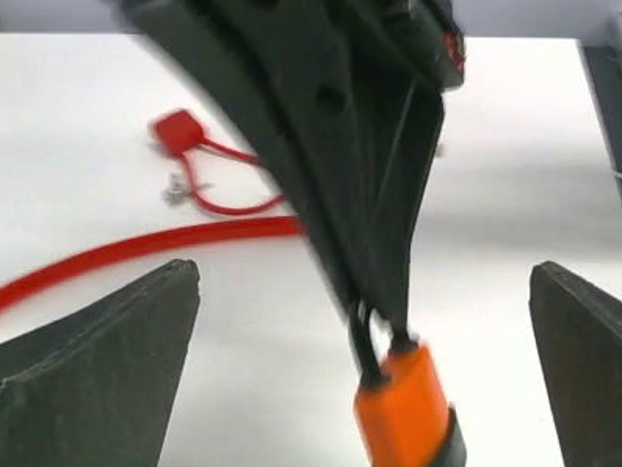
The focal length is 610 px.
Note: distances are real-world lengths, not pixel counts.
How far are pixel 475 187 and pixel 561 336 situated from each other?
30.9 cm

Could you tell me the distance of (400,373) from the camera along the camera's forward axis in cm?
18.7

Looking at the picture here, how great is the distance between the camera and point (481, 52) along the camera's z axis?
562mm

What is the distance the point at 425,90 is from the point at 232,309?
0.210 meters

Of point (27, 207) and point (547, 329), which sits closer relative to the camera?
point (547, 329)

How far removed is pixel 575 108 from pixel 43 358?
1.568 ft

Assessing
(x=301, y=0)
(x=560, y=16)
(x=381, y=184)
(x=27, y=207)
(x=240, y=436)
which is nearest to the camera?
(x=301, y=0)

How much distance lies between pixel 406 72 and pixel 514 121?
1.069 ft

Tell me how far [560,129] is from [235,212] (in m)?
0.258

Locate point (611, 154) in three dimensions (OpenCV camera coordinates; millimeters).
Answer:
(234, -61, 450)

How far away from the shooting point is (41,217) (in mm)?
449

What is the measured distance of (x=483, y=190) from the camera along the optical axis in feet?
1.365

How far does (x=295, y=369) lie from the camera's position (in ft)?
1.076

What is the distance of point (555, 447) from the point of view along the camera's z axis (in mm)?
278

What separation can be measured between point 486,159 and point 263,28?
333 millimetres

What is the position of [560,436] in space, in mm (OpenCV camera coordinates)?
(52, 43, 125)

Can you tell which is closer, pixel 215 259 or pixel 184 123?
pixel 215 259

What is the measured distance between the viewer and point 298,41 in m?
0.141

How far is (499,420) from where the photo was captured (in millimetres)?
291

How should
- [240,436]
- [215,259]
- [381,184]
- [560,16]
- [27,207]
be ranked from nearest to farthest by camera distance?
[381,184]
[240,436]
[215,259]
[27,207]
[560,16]

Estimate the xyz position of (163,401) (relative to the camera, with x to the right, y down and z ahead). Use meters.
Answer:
(-0.030, 0.035, 0.133)

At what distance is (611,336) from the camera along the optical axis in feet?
0.317
